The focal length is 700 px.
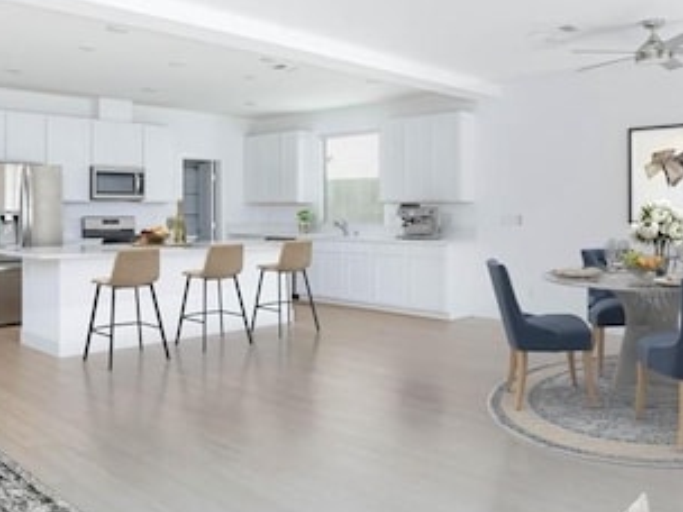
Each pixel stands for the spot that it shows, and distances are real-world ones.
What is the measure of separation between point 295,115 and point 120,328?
5099mm

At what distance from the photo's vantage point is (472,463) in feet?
11.9

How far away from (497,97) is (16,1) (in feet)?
18.3

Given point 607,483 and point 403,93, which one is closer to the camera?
point 607,483

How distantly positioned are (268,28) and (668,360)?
357 cm

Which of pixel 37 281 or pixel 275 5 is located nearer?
pixel 275 5

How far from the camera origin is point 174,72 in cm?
685

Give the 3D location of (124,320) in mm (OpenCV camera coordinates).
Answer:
(-1995, 578, 6263)

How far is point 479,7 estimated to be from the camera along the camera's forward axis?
16.3 ft

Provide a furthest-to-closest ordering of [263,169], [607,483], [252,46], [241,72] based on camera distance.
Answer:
[263,169], [241,72], [252,46], [607,483]

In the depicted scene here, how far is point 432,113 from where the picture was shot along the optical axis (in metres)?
8.49

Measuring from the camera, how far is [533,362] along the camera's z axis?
19.4 feet

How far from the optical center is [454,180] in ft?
26.7

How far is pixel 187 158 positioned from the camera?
9.75 meters

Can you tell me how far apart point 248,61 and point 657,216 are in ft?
12.0

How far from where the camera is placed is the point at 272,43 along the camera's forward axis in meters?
5.39

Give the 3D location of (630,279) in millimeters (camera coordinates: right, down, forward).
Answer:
(1733, 128, 4438)

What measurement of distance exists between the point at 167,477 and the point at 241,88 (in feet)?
17.9

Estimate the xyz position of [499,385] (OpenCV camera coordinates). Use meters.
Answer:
(1.10, 0.90, 5.14)

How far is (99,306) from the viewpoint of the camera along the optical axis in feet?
19.9

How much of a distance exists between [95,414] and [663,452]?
3.16 metres

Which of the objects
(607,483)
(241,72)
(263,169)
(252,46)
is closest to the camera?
(607,483)

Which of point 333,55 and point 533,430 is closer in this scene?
point 533,430
